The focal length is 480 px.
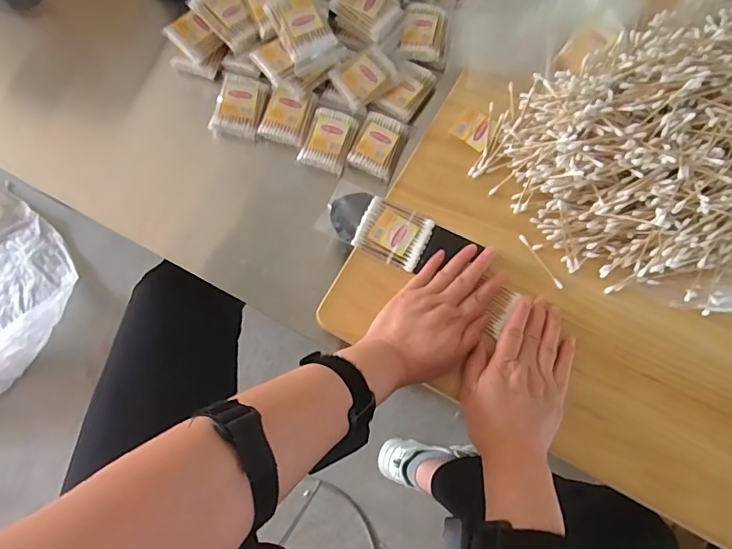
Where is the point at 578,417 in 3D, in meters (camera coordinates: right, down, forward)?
(0.216, 0.144, 0.468)

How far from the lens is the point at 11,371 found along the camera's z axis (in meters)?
0.950

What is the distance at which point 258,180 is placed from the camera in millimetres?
618

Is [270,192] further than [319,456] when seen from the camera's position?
Yes

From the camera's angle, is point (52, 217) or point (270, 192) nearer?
point (270, 192)

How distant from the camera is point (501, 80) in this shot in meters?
0.562

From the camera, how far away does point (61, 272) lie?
103.6cm

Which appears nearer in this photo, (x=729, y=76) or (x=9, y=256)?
(x=729, y=76)

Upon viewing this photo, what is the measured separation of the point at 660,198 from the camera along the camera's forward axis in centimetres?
46.8

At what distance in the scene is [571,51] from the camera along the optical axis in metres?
0.535

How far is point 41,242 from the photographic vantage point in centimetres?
104.4

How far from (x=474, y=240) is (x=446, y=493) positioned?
0.447m

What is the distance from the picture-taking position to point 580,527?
0.515m

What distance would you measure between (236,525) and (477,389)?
246mm

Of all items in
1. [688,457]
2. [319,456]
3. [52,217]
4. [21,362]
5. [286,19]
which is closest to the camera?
[319,456]

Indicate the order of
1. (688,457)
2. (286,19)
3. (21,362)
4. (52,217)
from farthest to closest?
(52,217) → (21,362) → (286,19) → (688,457)

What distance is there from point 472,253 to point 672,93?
0.808 feet

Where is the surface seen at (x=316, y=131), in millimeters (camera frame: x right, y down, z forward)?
(-59, -174, 604)

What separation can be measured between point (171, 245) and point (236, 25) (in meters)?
0.276

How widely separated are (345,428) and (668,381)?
0.345 metres

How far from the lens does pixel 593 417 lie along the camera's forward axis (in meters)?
0.469

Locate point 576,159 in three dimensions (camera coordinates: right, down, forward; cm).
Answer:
(21.5, -11.7, 48.6)

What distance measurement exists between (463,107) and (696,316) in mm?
341
